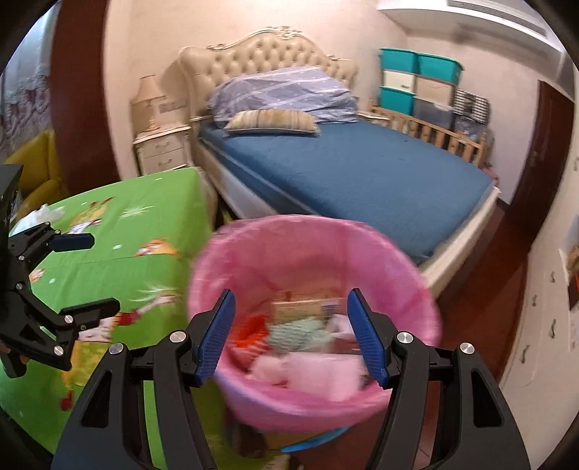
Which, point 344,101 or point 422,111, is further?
point 422,111

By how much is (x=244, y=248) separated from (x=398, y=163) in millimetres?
971

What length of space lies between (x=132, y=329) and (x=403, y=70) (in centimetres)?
341.1

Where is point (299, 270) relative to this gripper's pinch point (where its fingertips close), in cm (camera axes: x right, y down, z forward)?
(1.1, 1.0, 18.9)

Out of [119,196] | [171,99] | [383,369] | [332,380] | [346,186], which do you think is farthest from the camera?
[171,99]

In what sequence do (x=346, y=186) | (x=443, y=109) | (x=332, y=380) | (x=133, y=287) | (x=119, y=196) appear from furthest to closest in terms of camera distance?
(x=443, y=109) → (x=346, y=186) → (x=119, y=196) → (x=133, y=287) → (x=332, y=380)

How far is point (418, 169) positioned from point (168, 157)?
1672 mm

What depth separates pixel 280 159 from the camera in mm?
856

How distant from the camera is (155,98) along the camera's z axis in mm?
1288

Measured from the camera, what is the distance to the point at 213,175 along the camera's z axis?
4.828 ft

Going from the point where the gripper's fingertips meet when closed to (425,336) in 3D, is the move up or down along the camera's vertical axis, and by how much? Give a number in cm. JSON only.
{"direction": "down", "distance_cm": 4.8}

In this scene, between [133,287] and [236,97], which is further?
[236,97]

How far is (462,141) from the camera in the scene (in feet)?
5.94

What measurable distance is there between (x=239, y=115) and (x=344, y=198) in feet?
3.06

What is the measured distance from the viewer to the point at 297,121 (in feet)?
3.76

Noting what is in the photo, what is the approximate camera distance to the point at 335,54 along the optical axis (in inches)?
76.56

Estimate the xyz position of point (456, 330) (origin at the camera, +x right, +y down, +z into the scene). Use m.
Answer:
(0.890, 0.499, 0.884)

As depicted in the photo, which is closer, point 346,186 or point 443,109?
point 346,186

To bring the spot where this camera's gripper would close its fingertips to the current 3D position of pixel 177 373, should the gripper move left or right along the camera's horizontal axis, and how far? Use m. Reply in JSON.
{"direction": "left", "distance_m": 0.036}

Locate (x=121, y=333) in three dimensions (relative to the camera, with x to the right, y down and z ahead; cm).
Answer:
(-16.9, 9.4, 15.8)

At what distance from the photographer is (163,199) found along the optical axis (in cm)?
35.0

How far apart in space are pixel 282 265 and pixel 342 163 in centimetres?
69.4

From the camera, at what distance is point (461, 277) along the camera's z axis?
1.18 m

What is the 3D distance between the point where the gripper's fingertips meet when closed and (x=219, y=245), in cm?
12.1

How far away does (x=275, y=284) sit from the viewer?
31.4 centimetres

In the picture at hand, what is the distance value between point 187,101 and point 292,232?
1.98 meters

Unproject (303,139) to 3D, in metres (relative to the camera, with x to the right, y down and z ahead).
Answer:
(0.067, -0.545, 1.129)
